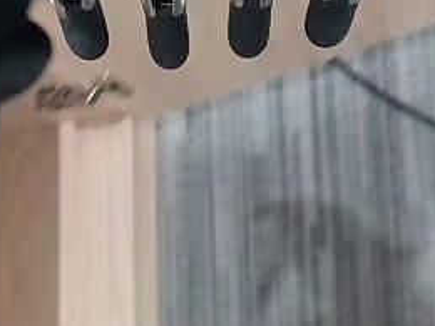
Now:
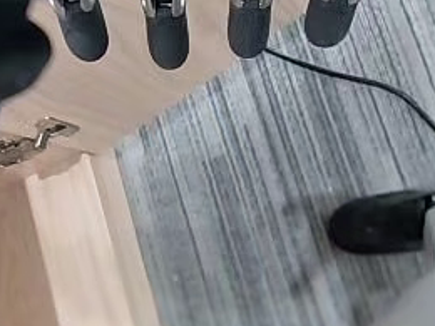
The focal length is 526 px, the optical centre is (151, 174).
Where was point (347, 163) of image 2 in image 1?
[390, 198]
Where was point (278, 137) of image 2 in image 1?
[326, 155]
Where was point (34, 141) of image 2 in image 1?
[85, 94]
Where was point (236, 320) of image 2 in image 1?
[234, 320]
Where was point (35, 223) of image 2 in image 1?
[61, 173]
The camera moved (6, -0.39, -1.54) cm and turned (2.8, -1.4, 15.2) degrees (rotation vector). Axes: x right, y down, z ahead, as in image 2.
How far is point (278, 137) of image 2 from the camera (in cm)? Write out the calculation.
Same point in image 1: (326, 155)
Lens distortion: small
Corrected for the turn = (326, 155) rotated by (-2.8, 1.4, -15.2) degrees = (332, 133)
Shift in x = 332 - 278 = 54 px
Pixels from centre = 332 - 151 = 181 px
Depth = (focal length · move right - pixels from centre · move ahead) / shift = (526 · 6 - 181 · (-1.54)) / 54 = (3156 - (-278.74)) / 54 = 3434.74 / 54 = 63.6 cm
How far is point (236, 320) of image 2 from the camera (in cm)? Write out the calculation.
Same point in image 1: (234, 320)
Lens distortion: small
Corrected for the turn = (234, 320) rotated by (-2.8, 1.4, -15.2) degrees = (288, 319)
Shift in x = 288 - 236 = 52 px
Pixels from centre = 288 - 151 = 137 px
Depth = (focal length · move right - pixels from centre · move ahead) / shift = (526 · 6 - 137 · (-1.54)) / 52 = (3156 - (-210.98)) / 52 = 3366.98 / 52 = 64.7 cm
